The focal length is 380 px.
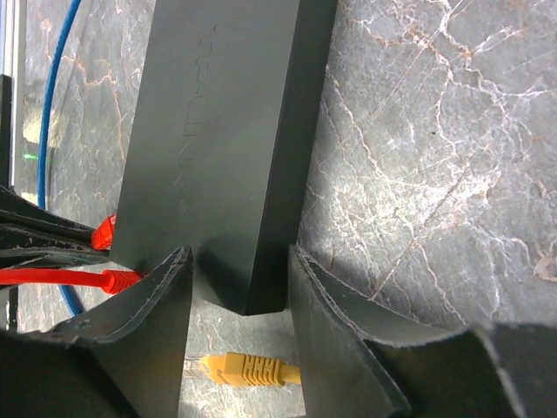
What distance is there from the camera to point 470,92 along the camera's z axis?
12.6cm

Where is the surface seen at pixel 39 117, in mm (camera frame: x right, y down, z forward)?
(-235, -91, 348)

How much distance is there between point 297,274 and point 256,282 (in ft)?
0.069

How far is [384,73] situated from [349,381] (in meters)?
0.115

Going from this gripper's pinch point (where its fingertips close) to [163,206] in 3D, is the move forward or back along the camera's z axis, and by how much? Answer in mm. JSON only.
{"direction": "forward", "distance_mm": 22}

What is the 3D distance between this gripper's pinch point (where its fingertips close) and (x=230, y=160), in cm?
3.7

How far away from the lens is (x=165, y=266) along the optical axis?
0.116 metres

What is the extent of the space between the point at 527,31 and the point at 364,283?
0.304 ft

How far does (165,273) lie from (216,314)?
75mm

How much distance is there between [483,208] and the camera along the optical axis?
4.69 inches

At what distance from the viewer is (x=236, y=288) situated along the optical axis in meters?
0.139

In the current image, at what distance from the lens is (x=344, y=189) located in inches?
5.78

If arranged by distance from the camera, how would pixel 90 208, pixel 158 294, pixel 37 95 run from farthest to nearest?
1. pixel 37 95
2. pixel 90 208
3. pixel 158 294

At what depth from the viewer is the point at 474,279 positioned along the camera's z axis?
118mm

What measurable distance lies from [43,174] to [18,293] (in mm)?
112

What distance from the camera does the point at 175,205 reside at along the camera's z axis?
165 mm

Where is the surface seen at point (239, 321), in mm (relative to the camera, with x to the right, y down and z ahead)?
(-18, 51, 168)

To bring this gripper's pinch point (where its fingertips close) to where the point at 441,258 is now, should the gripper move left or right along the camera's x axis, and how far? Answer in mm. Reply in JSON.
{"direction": "right", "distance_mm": 67}

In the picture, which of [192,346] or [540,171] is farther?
[192,346]

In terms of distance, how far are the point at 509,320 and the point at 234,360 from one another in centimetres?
9.1

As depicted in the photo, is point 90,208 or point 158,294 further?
point 90,208

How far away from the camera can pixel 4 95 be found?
1.314ft

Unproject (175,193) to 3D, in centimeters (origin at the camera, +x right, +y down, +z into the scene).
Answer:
(-4.7, -0.7, 16.6)

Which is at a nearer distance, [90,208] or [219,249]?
[219,249]

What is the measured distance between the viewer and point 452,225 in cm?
12.4

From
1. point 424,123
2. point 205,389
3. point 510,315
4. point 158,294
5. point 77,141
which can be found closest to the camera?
point 158,294

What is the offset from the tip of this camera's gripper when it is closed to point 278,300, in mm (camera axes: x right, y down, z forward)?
(15, 18, 0)
